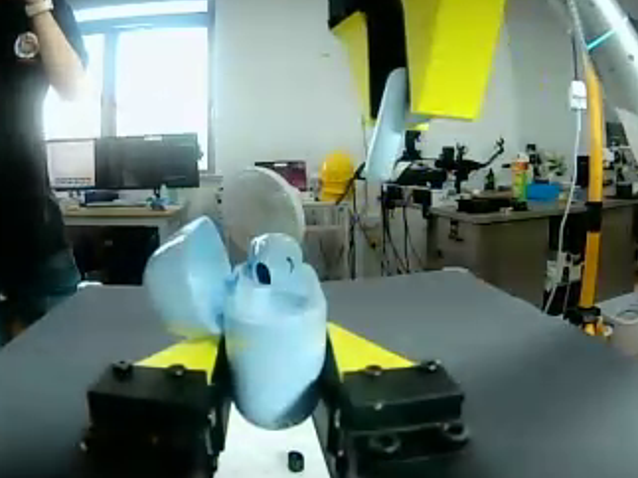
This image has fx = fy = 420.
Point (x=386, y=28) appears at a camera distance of 11.4 centimeters.
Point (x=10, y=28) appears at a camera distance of 59.5 centimeters.
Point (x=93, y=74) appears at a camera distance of 253.7 centimeters.
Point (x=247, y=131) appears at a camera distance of 268.9 centimeters.
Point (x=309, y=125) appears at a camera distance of 271.6 centimeters.
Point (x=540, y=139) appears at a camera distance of 283.3 centimeters.
